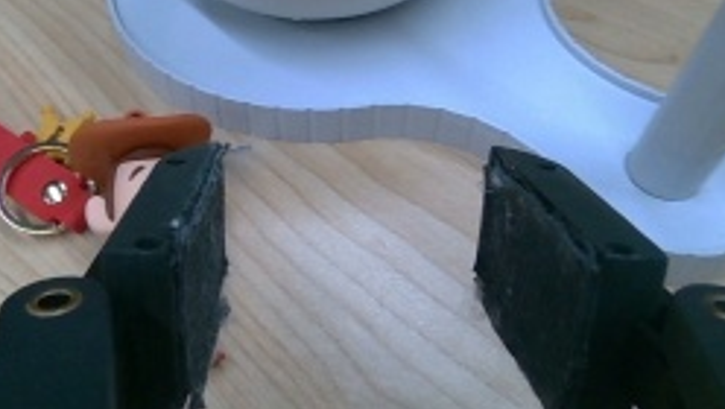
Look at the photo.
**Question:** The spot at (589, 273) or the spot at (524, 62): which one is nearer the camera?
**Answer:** the spot at (589, 273)

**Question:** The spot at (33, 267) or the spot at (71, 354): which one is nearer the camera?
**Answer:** the spot at (71, 354)

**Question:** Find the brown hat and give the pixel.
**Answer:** (124, 138)

